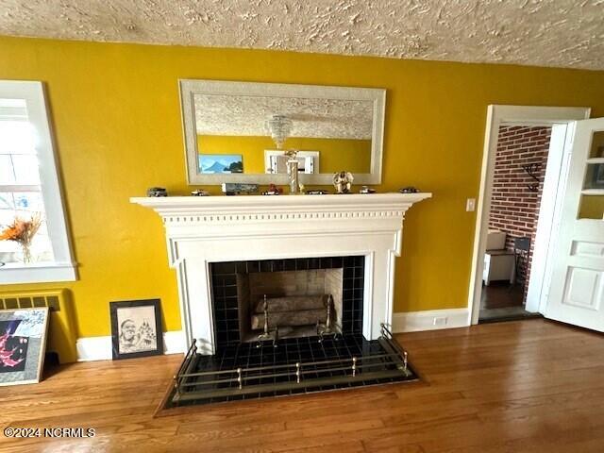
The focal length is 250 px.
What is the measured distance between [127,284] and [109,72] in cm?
148

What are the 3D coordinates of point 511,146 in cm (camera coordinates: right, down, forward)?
(260, -99, 314)

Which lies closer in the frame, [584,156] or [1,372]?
[1,372]

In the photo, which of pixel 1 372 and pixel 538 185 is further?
pixel 538 185

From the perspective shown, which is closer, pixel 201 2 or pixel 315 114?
pixel 201 2

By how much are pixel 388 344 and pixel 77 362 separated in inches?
94.8

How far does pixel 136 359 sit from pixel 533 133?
448 centimetres

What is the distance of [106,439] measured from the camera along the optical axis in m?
1.35

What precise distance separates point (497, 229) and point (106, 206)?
4347 millimetres

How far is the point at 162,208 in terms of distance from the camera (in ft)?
5.48

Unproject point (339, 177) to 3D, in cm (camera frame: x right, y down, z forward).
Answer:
(28, -36, 188)

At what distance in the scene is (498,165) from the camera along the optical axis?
3.36m

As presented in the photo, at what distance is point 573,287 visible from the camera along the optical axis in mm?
2297

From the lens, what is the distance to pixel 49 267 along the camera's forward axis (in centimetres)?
180

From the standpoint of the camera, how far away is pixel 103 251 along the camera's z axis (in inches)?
73.2

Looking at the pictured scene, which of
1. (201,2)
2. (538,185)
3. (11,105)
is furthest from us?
(538,185)

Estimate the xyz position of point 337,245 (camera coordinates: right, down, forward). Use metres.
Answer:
(0.28, 0.15, 1.99)

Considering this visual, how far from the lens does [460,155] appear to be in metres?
2.07

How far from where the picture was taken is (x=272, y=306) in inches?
86.0

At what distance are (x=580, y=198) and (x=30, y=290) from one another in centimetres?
442

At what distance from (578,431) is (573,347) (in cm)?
100

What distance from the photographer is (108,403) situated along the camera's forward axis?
1574 millimetres

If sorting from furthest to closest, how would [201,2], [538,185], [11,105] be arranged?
[538,185]
[11,105]
[201,2]
